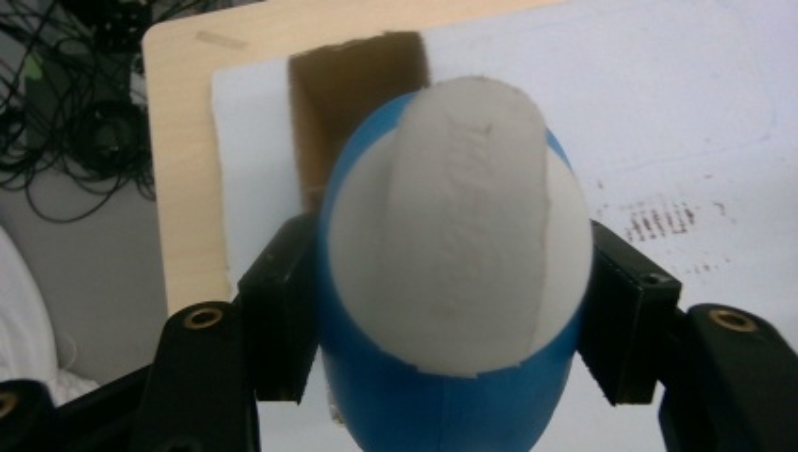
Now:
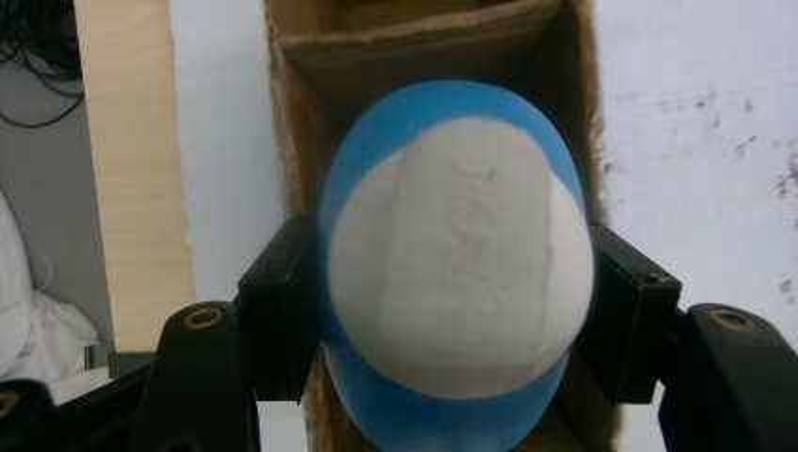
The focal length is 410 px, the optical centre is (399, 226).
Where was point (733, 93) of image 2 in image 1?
[589, 177]
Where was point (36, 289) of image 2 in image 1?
[62, 367]
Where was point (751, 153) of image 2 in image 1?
[606, 214]
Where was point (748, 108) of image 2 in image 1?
[599, 186]
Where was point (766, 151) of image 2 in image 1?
[616, 213]
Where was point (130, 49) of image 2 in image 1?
[190, 172]
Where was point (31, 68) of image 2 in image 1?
[68, 173]
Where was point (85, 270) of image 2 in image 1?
[107, 347]
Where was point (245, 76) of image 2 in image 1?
[270, 186]
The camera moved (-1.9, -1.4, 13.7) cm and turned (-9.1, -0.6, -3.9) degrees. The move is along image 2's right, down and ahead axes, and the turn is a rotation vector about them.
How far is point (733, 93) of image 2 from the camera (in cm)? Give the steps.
Match in image 1: (589, 177)
Lens distortion: small
Without the rotation = (589, 177) rotated by (9.1, 0.6, 3.9) degrees = (605, 123)
Parallax in x = 605 - 733 = -128 px
Pixels from centre = 605 - 399 = 206 px
Depth = (focal length · move right - pixels from centre · move ahead) / parallax = (410 · (-1.9) - 206 · 13.7) / (-128) = (-779 - 2822.2) / (-128) = -3601.2 / (-128) = 28.1 cm
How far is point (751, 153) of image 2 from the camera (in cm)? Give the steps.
Match in image 1: (606, 214)
Lens distortion: small
Without the rotation = (606, 214) rotated by (9.1, 0.6, 3.9) degrees = (617, 162)
Parallax in x = 617 - 751 = -134 px
Pixels from centre = 617 - 399 = 218 px
Depth = (focal length · move right - pixels from centre · move ahead) / parallax = (410 · (-1.9) - 218 · 13.7) / (-134) = (-779 - 2986.6) / (-134) = -3765.6 / (-134) = 28.1 cm
